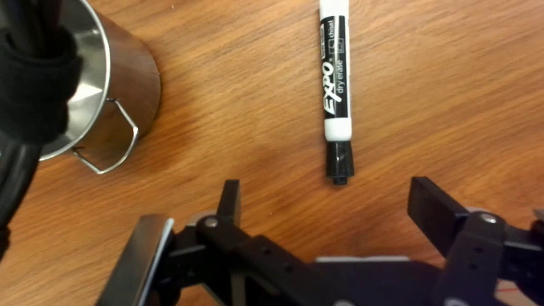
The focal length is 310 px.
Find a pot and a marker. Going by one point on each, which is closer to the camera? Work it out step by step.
Pot: pixel (132, 72), depth: about 17.7 cm
Marker: pixel (337, 85), depth: about 20.4 cm
Compare the depths: 17.7 < 20.4
Closer to the camera: pot
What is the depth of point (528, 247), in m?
0.111
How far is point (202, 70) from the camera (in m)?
0.222
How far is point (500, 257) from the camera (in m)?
0.090
